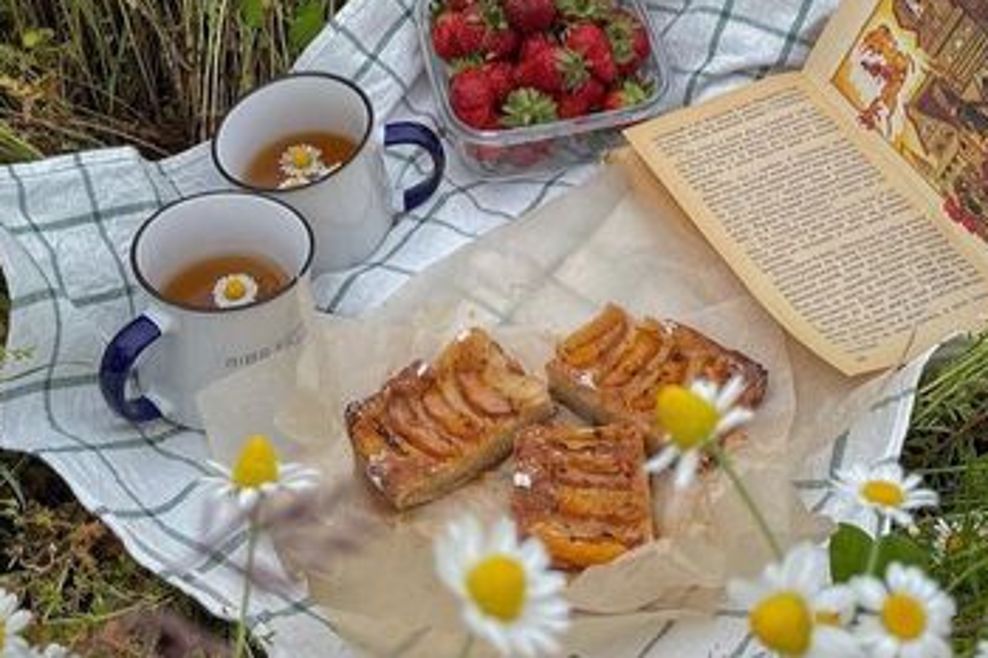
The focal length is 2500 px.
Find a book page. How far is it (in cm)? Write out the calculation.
Pixel: (817, 224)
Opposite edges: (667, 114), (952, 334)
Size in pixels = √((952 − 667)² + (334 − 114)²) = 360 px
Real size ≈ 18.3 cm
Distance from the camera = focal length × real size ÷ size in pixels = 2500 × 18.3 ÷ 360 = 127.1 cm
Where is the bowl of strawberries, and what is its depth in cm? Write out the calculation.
Pixel: (540, 57)
Opposite edges: (430, 74), (656, 40)
Size in pixels = √((656 − 430)² + (74 − 40)²) = 229 px
Real size ≈ 12.1 cm
Distance from the camera = focal length × real size ÷ size in pixels = 2500 × 12.1 ÷ 229 = 132.1 cm
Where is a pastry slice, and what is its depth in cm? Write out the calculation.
Pixel: (642, 368)
Opposite edges: (546, 368), (763, 368)
Size in pixels = 763 − 546 = 217 px
Real size ≈ 10.4 cm
Distance from the camera = focal length × real size ÷ size in pixels = 2500 × 10.4 ÷ 217 = 119.8 cm
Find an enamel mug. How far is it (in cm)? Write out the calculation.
Pixel: (345, 187)
Opposite edges: (244, 100), (410, 210)
Size in pixels = √((410 − 244)² + (210 − 100)²) = 199 px
Real size ≈ 10.1 cm
Distance from the camera = focal length × real size ÷ size in pixels = 2500 × 10.1 ÷ 199 = 126.9 cm
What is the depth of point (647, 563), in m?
1.102
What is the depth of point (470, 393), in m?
1.177
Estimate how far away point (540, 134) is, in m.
1.308
